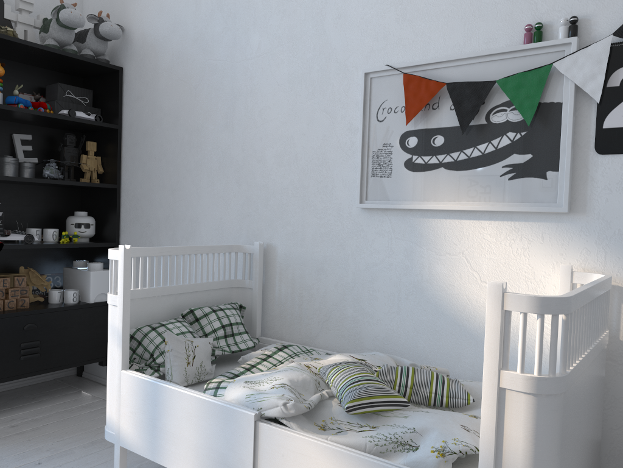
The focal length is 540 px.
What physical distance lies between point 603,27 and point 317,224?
1.11 metres

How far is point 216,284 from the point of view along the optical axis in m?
2.17

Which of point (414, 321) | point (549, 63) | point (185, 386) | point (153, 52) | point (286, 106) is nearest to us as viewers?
point (549, 63)

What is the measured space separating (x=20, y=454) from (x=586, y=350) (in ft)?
6.57

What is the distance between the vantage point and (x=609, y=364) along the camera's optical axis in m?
1.50

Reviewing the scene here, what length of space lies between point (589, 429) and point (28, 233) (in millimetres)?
2446

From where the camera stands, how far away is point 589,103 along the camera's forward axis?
1522mm

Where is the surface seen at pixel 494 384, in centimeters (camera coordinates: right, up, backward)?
(34, -27, -101)

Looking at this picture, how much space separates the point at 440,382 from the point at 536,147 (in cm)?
74

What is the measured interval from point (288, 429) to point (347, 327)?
2.36 feet

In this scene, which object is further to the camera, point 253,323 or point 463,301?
point 253,323

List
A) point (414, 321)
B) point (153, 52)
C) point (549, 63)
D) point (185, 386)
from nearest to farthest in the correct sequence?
point (549, 63) < point (185, 386) < point (414, 321) < point (153, 52)

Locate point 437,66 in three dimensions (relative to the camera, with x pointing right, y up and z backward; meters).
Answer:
(0.41, 0.56, -1.76)

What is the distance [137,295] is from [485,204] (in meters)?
1.20

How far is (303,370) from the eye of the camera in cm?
150

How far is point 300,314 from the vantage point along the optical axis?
7.01 feet

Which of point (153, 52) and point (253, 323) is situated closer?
point (253, 323)

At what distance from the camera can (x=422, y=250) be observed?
5.99 ft

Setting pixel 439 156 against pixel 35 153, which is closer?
pixel 439 156

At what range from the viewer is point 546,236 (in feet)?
5.22

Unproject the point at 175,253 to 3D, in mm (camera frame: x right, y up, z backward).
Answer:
(-503, -55, -1996)

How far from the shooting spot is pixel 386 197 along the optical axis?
188 cm

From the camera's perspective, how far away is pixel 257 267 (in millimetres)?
2199
